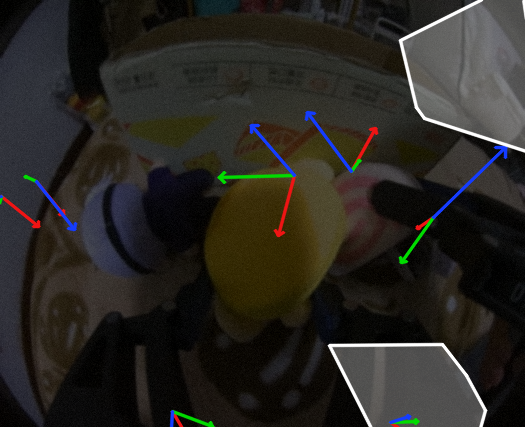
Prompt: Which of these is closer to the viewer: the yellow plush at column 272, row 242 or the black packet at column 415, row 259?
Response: the yellow plush

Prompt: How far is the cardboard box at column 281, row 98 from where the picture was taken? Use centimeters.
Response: 8.8 centimetres

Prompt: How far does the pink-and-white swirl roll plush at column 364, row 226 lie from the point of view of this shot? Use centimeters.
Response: 10.0 centimetres

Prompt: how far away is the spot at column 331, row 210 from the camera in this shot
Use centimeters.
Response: 9.3 centimetres

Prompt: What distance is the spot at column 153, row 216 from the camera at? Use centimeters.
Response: 10.8 centimetres

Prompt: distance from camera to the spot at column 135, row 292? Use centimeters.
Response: 12.4 centimetres

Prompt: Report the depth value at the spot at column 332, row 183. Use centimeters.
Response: 11.9 centimetres

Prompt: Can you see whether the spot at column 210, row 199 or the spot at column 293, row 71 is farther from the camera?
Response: the spot at column 210, row 199

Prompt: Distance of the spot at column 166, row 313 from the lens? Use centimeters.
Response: 7.0 centimetres

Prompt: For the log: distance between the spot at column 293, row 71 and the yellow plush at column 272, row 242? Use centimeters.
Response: 7.9 centimetres

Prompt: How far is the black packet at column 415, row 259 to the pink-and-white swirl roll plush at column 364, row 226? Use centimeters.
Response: 8.6 centimetres

